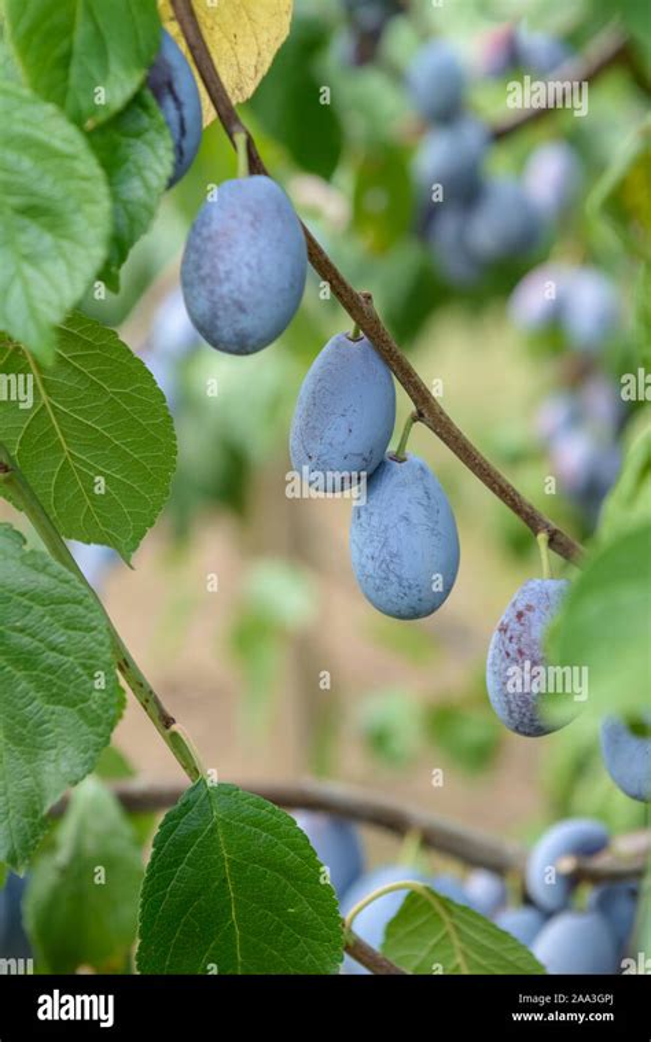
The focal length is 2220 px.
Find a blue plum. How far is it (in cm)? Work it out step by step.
Pixel: (245, 265)
Endpoints: (234, 353), (256, 176)
Apparent size = sqrt((256 - 234)^2 + (353 - 176)^2) = 178 px
Actual size ≈ 4.0 cm
Depth = focal length * actual size / apparent size = 2220 * 4.0 / 178 = 49.9 cm
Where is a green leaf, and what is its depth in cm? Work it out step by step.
Pixel: (234, 893)
Endpoints: (157, 835), (338, 967)
Apparent size = sqrt((338 - 157)^2 + (967 - 835)^2) = 224 px
Actual size ≈ 5.4 cm
Depth = focal length * actual size / apparent size = 2220 * 5.4 / 224 = 53.5 cm
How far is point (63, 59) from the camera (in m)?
0.476
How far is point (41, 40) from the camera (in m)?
0.475
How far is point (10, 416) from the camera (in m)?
0.521
